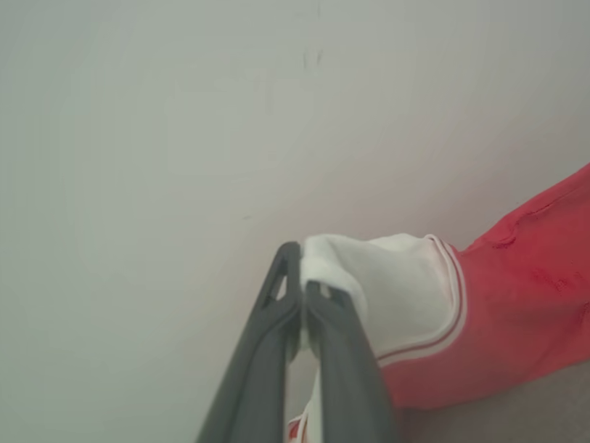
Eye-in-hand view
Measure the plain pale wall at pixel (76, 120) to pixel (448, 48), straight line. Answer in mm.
304 mm

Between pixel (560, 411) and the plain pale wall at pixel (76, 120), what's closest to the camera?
Pixel (560, 411)

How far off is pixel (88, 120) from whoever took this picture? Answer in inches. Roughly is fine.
11 in

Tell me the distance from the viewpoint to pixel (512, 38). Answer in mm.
301 mm

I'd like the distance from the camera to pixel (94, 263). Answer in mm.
322 mm

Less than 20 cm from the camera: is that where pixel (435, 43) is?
No

